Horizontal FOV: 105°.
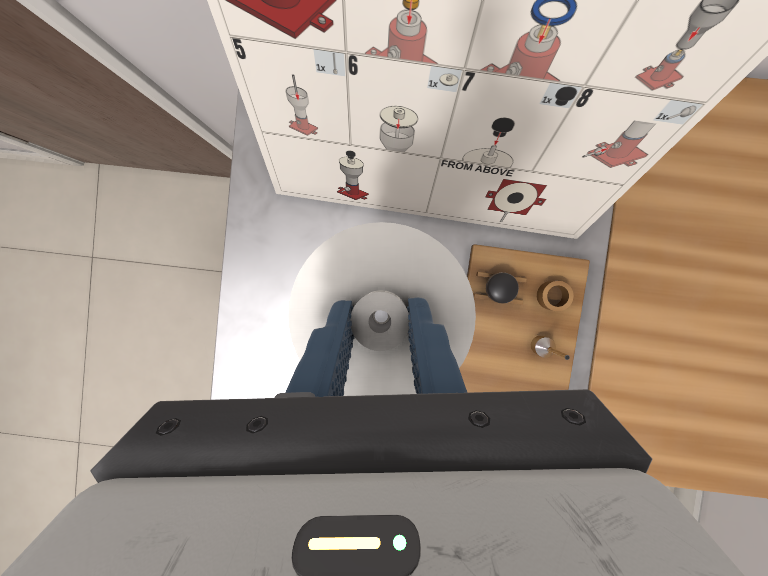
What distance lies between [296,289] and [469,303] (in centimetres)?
9.8

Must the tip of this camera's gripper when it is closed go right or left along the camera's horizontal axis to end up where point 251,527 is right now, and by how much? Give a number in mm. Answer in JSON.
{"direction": "left", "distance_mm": 20}

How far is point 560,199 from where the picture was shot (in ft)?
1.155

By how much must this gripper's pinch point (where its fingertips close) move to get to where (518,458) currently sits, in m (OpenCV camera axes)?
(0.028, 0.018, -0.106)

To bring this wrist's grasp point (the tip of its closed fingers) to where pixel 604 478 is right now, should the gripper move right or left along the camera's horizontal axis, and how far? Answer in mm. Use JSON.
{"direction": "right", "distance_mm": 41}

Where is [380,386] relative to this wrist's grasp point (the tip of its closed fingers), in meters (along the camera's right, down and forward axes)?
(0.000, 0.041, 0.006)

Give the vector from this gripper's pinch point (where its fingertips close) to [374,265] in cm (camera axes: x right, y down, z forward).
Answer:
(-0.4, -2.8, 0.3)

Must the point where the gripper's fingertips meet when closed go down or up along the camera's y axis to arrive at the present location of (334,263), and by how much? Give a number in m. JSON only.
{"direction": "up", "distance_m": 0.029}

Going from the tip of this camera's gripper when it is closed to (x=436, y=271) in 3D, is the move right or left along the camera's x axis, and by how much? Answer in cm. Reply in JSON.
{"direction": "right", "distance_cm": 3.1}

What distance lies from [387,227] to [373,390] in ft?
0.304

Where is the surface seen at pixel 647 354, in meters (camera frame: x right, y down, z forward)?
(0.369, 0.093, 0.415)

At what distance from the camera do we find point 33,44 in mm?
532

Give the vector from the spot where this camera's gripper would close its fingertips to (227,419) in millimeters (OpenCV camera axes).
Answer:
(-35, 16, -94)

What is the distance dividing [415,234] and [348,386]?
0.094 meters

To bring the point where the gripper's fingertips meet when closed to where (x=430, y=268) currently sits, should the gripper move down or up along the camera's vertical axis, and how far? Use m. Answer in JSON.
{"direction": "up", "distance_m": 0.026}

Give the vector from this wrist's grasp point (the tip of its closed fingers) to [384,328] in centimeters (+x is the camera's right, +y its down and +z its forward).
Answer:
(0.2, 0.7, -0.2)

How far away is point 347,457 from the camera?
0.194 ft

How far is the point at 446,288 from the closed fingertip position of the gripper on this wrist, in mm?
40

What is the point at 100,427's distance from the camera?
1323mm

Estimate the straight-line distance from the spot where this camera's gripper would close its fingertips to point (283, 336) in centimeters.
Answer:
30.4
